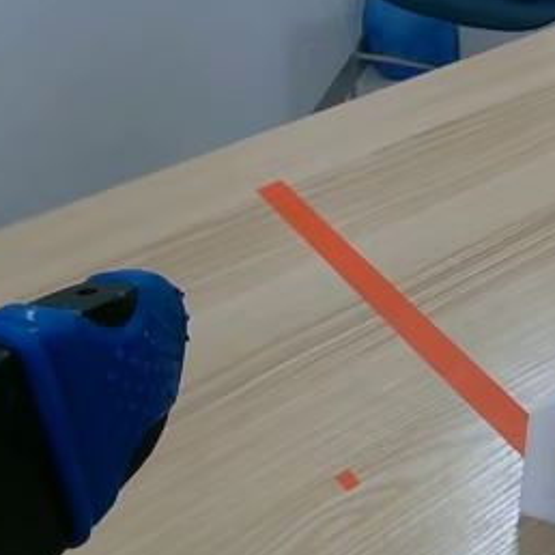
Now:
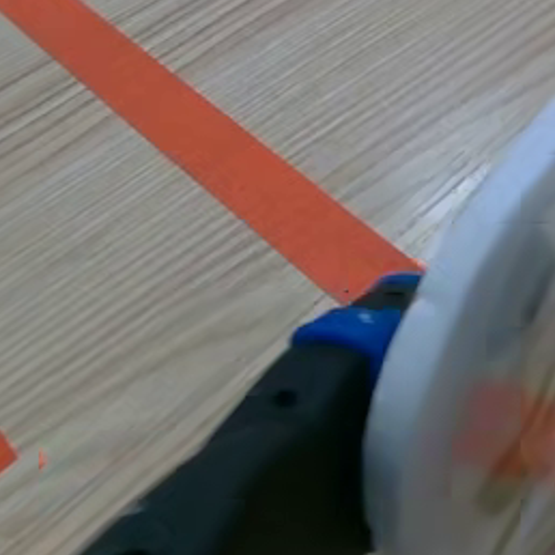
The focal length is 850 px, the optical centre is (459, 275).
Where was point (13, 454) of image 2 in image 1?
[358, 482]
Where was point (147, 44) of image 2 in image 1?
[411, 298]
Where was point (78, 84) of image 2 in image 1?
[377, 315]
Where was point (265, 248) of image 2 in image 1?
[469, 408]
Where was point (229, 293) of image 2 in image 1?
[453, 426]
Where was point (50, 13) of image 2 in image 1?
[361, 274]
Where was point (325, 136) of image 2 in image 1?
[500, 358]
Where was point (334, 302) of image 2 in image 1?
[502, 439]
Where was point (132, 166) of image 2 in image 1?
[406, 360]
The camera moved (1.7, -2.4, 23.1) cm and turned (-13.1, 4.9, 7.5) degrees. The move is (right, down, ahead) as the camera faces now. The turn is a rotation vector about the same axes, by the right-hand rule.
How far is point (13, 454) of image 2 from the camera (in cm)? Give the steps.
Same point in image 1: (358, 482)
Lens distortion: small
Corrected for the turn = (358, 482) rotated by (13.1, -4.9, -7.5) degrees = (302, 301)
Parallax in x = 302 - 13 = 289 px
Pixels from centre = 302 - 459 = -157 px
Depth = (focal length * move right - pixels from centre * move ahead) / parallax = (850 * 1.7 - (-157) * 23.1) / 289 = (1445 - (-3626.7)) / 289 = 5071.7 / 289 = 17.5 cm
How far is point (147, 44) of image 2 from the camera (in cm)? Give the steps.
Same point in image 1: (411, 298)
Lens distortion: small
Corrected for the turn = (411, 298) rotated by (13.1, -4.9, -7.5) degrees = (326, 112)
Parallax in x = 326 - 147 = 179 px
Pixels from centre = 326 - 459 = -133 px
Depth = (focal length * move right - pixels from centre * move ahead) / parallax = (850 * 1.7 - (-133) * 23.1) / 179 = (1445 - (-3072.3)) / 179 = 4517.3 / 179 = 25.2 cm
